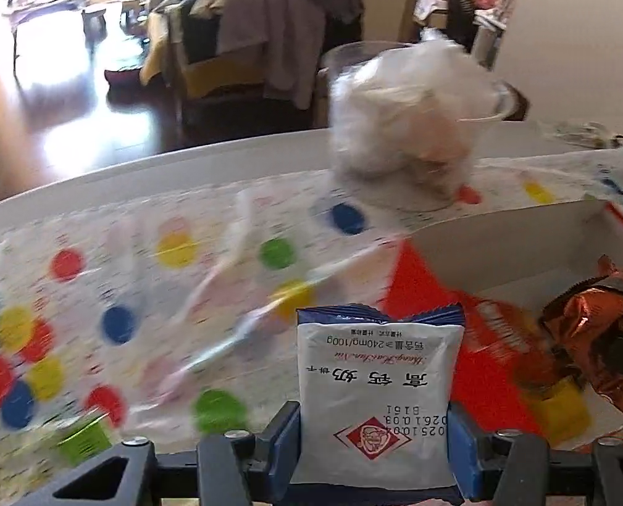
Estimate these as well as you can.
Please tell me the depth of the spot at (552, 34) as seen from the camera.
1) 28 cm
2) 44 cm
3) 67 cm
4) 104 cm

4

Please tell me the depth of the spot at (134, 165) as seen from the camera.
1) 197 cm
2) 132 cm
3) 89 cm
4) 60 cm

4

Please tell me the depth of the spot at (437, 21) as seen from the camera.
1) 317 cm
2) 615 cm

1

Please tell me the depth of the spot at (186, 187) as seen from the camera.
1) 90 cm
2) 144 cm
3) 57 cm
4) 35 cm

3

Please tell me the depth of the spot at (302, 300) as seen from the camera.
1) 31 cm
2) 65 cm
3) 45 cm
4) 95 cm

3

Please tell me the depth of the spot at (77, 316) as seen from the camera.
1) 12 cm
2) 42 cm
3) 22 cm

2

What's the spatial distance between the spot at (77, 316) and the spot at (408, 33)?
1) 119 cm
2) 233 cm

2

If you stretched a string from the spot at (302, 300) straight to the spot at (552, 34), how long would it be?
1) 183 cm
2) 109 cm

2

